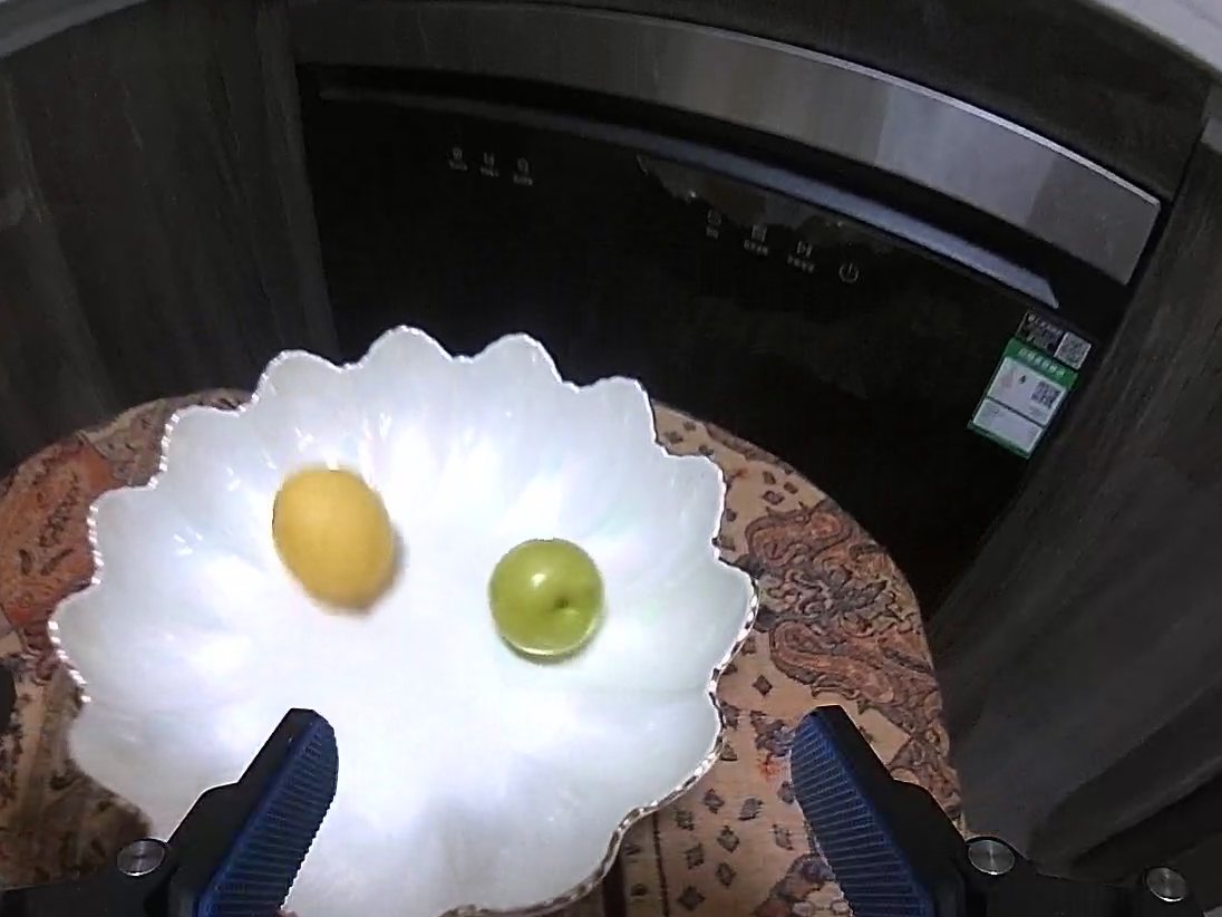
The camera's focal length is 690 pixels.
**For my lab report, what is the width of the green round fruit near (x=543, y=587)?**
approx. 46 mm

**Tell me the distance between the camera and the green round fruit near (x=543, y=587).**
approx. 272 mm

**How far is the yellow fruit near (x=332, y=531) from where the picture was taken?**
approx. 275 mm

